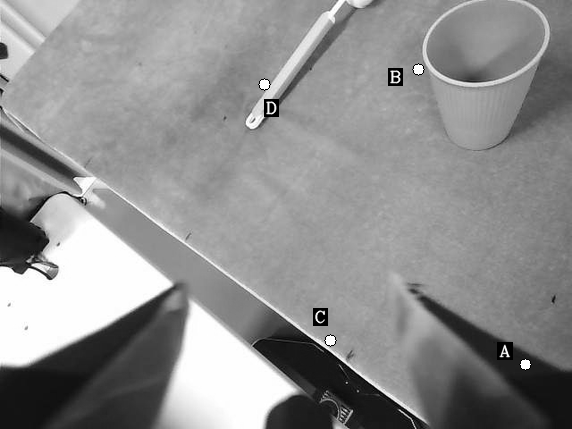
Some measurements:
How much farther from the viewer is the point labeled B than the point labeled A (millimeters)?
341 mm.

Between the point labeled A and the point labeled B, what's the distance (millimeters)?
396 mm.

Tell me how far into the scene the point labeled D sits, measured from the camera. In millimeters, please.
493 mm.

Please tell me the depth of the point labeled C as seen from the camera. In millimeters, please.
350 mm.

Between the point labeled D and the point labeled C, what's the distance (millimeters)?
311 mm.

